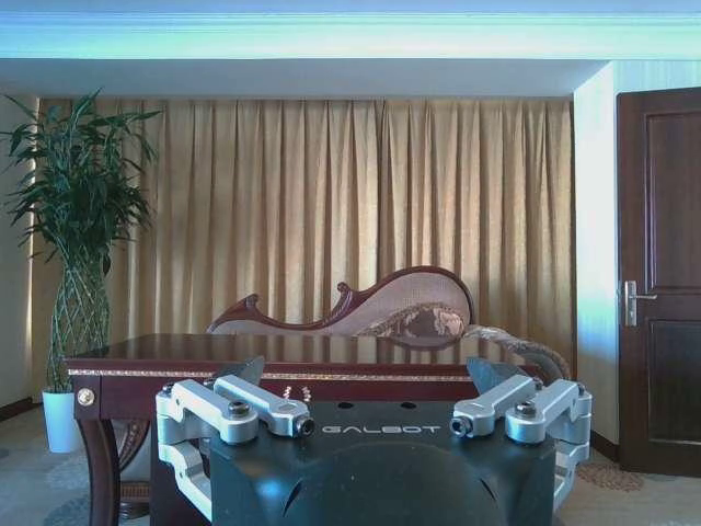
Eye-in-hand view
the spot at pixel [601, 217] observed depth = 2.50 m.
the dark door at [658, 274] range from camera = 2.24 m.
range to the spot at pixel [597, 443] = 2.44 m.
depth to the spot at pixel [404, 68] = 2.62 m.
depth gap the spot at pixel [560, 317] vs the spot at pixel [677, 55] = 0.81 m.
camera-to-spot at pixel [182, 324] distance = 3.26 m.
the spot at pixel [266, 293] camera range = 3.23 m.
point-to-point distance the spot at pixel [182, 324]–the dark door at [658, 274] = 3.09 m.
